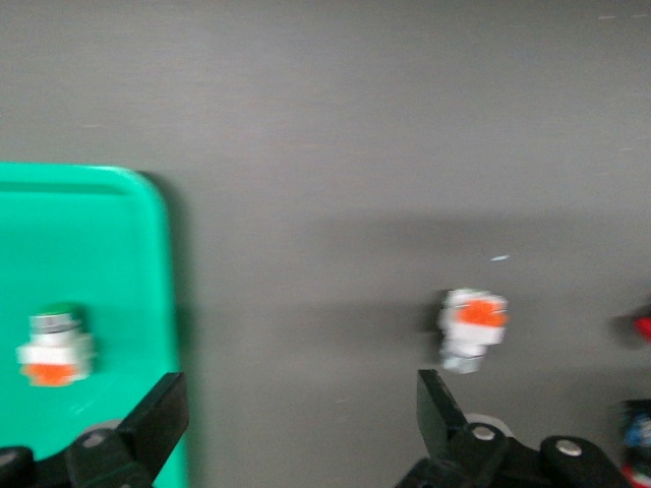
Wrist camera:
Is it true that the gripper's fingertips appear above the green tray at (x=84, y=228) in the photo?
no

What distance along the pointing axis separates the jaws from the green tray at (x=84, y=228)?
15.9 cm

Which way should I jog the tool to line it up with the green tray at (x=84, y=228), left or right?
left

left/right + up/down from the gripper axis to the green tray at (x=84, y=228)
left: 18.7 cm / up: 6.5 cm

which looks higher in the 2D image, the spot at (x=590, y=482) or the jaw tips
the jaw tips

